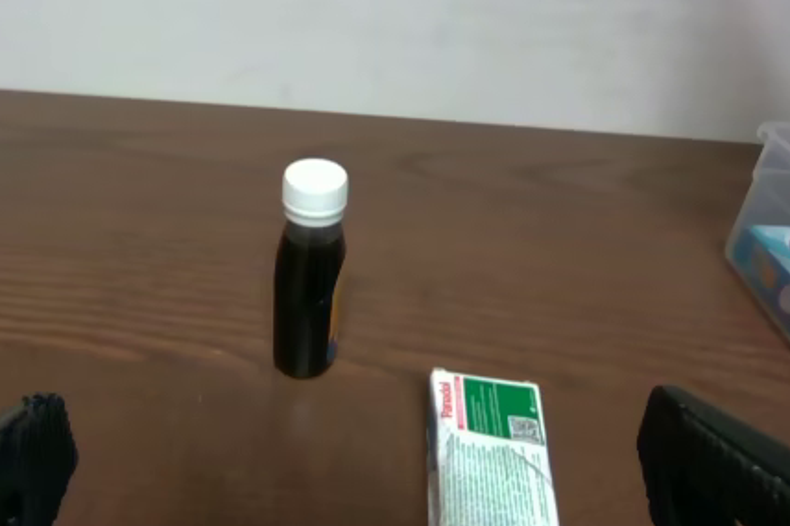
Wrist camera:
In the image, the sideways direction toward the green-and-white box at [491, 491] for the gripper is right.
The small dark bottle is placed, relative to the green-and-white box at [491, 491], to the left in this shot.
The small dark bottle at [311, 253] is offset from the white cap at [314, 176], in the camera's directions, by 0.002 m left, 0.036 m down and 0.008 m forward.
The small dark bottle is the target; the vertical direction the green-and-white box at [491, 491] needs to travel in the image is up.
